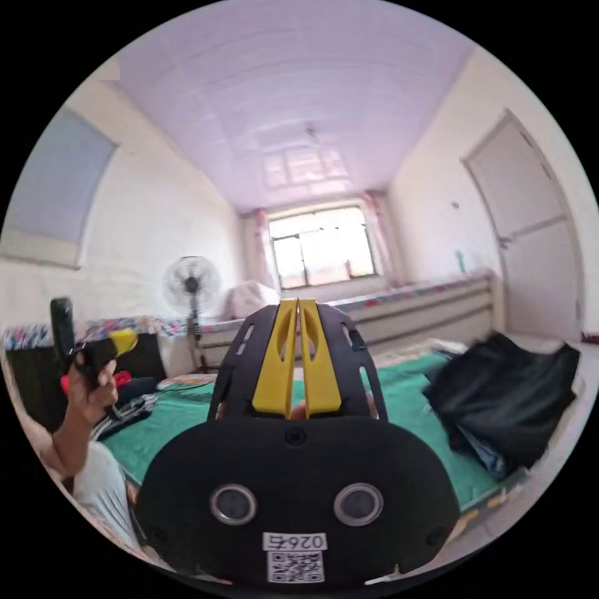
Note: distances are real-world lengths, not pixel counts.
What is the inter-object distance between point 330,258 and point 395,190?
2.24 m

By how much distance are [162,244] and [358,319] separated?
261.3cm

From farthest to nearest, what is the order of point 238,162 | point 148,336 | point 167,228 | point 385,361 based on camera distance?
point 238,162 > point 167,228 > point 148,336 > point 385,361

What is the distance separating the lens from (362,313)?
1.82 m

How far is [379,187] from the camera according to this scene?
3404 mm

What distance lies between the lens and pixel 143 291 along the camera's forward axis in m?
1.50

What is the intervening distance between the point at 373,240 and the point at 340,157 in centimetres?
204.2

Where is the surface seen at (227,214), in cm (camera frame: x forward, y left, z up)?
(334.5, 156.1, 200.2)

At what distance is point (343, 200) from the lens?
376.2 cm

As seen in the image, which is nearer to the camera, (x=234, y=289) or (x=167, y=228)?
(x=167, y=228)

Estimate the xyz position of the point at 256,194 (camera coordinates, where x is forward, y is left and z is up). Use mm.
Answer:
(3441, 966, 2549)

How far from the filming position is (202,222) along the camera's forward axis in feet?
8.40

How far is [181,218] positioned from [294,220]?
265.6 centimetres

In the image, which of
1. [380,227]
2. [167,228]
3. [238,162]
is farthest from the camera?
[380,227]

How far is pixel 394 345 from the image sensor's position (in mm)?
1744

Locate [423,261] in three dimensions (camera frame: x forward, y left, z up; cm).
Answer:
(279.8, -243.1, 87.2)

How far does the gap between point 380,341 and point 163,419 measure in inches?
78.54

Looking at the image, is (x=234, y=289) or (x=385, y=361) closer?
(x=385, y=361)

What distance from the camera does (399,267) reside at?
358.5cm

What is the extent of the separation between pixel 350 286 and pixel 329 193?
232.2 centimetres

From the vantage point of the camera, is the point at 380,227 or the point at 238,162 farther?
the point at 380,227

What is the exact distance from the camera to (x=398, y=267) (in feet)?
11.79

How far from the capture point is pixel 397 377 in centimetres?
76.4
